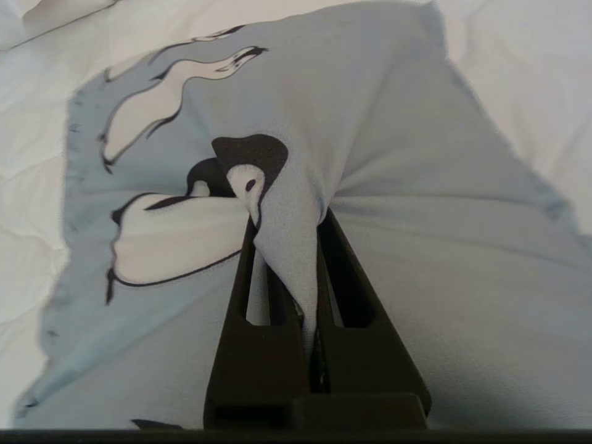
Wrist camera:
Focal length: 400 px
Identify the one closer to the camera: the spot at 18,217 or the spot at 542,127.
the spot at 542,127

